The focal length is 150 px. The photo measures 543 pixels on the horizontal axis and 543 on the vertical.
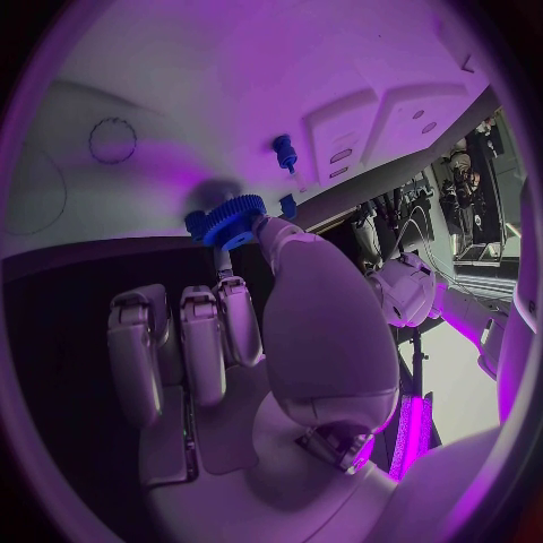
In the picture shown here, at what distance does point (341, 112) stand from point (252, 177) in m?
0.083

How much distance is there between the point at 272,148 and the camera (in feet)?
0.327

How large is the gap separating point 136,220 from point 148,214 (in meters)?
0.012

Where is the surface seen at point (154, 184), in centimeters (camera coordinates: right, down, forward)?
(-7.3, -4.5, 7.7)

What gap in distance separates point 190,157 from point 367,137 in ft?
0.475

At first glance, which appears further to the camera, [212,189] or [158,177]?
[212,189]

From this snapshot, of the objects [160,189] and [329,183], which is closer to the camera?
[160,189]

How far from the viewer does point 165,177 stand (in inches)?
3.04

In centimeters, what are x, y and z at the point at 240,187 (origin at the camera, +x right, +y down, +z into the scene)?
(-2.5, -6.3, 13.3)

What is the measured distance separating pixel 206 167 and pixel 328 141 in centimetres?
9.2

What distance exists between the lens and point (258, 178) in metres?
0.132

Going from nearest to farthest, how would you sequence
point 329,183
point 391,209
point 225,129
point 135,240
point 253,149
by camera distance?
1. point 225,129
2. point 253,149
3. point 135,240
4. point 329,183
5. point 391,209

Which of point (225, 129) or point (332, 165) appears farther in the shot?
point (332, 165)

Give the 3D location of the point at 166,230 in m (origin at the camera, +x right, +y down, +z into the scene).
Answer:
(-0.104, -0.034, 0.136)

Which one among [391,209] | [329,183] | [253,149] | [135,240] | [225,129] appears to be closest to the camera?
[225,129]

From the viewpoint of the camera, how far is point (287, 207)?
0.198 m

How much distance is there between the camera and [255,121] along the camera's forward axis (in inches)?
2.79

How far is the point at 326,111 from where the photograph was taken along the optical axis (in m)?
0.073

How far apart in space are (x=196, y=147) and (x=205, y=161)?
1.3 centimetres

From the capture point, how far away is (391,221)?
0.565 metres

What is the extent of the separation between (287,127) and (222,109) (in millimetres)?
47

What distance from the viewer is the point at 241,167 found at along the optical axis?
4.26 inches

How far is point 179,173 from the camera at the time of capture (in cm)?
8.2
